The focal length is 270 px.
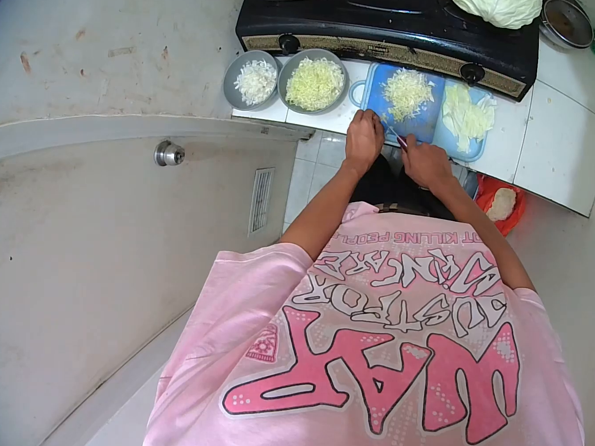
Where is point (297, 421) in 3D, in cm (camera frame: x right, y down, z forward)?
(-0.7, 13.8, 15.4)

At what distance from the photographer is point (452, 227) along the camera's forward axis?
13.76 inches

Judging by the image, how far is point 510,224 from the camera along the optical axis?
0.861 metres

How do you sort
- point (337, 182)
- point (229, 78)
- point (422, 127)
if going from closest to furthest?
1. point (337, 182)
2. point (422, 127)
3. point (229, 78)

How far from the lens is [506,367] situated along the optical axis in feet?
0.565

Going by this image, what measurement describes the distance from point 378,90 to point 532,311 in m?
0.548

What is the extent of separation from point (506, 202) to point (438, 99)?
2.291 ft

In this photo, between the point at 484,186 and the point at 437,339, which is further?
the point at 484,186

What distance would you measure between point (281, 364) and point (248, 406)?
0.048m

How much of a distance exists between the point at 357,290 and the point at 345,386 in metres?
0.140

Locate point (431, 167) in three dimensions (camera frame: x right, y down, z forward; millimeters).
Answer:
(251, -110, 466)

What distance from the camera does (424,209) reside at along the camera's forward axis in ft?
1.440

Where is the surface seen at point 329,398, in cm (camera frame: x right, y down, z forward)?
(1.8, 12.9, 16.9)

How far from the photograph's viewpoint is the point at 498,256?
32.3cm

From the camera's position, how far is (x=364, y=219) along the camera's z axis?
43.3 cm

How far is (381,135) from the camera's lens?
1.753ft

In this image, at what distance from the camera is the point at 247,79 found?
628 millimetres

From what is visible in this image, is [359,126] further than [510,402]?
Yes

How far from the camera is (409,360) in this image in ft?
0.675

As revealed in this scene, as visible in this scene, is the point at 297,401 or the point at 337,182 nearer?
the point at 297,401

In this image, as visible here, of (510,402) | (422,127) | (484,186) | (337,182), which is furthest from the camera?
(484,186)

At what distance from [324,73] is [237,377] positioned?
23.89 inches

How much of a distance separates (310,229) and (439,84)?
45.3cm
